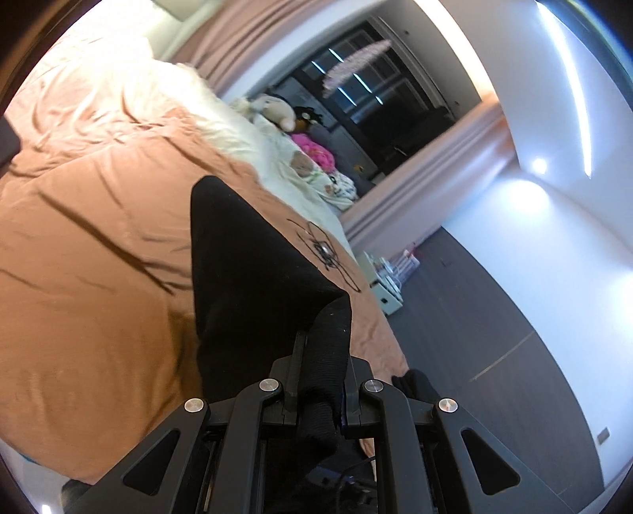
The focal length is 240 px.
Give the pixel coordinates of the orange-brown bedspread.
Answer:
(87, 253)

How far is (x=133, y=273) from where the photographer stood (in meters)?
0.268

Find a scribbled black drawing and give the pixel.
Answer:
(325, 251)

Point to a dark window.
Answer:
(380,99)

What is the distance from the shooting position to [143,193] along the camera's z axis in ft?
1.171

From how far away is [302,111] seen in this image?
1.780 meters

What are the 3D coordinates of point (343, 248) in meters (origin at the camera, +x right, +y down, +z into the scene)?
(0.125, -0.113, 1.196)

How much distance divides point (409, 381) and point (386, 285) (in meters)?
1.130

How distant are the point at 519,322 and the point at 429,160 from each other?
125.1cm

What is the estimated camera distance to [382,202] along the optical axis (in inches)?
65.17

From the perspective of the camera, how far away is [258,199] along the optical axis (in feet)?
2.430

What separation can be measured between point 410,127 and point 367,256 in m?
1.320

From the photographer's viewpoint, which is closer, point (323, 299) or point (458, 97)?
point (323, 299)

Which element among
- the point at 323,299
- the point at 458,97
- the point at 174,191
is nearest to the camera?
the point at 323,299

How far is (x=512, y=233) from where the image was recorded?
4.606ft

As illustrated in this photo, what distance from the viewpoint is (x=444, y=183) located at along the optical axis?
5.337ft

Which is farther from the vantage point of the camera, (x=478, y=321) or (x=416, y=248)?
(x=416, y=248)

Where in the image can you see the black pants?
(245, 277)

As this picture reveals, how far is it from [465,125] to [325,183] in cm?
115.4

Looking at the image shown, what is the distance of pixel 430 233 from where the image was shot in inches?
76.49

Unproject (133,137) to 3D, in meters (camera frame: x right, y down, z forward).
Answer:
(-0.450, -0.328, 0.396)
